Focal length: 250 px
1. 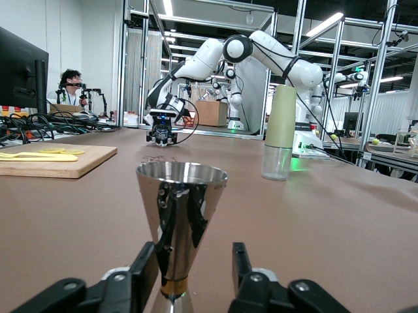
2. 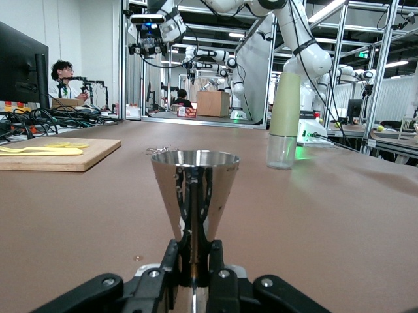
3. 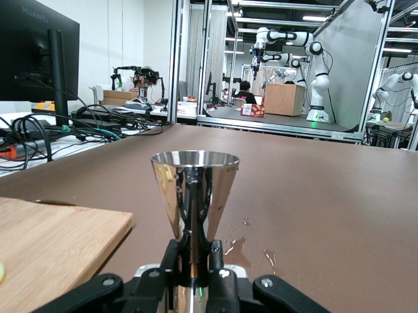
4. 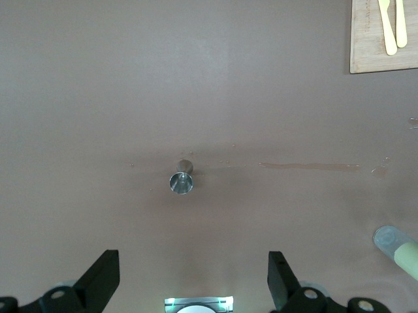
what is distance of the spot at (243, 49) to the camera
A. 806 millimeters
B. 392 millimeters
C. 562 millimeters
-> C
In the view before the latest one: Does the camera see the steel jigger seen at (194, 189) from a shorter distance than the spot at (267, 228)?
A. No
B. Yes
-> B
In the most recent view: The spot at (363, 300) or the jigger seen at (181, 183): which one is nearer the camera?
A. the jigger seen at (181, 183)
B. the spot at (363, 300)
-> B
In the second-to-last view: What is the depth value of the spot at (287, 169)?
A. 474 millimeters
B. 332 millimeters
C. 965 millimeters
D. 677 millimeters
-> D
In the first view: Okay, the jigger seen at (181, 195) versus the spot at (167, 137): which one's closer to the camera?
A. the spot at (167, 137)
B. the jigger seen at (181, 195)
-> B
